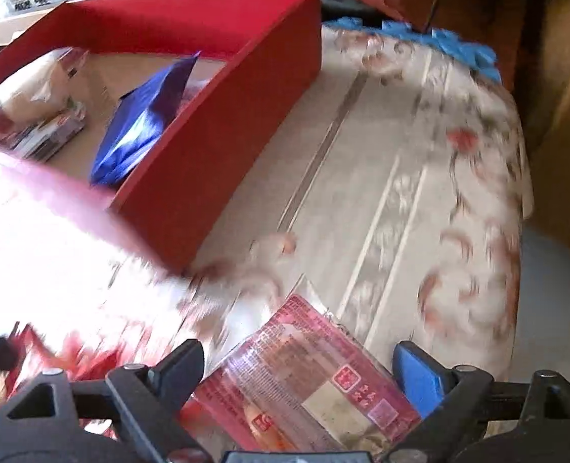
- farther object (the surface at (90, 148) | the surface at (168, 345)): The surface at (90, 148)
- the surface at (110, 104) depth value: 10.7 inches
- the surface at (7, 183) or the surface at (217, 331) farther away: The surface at (7, 183)
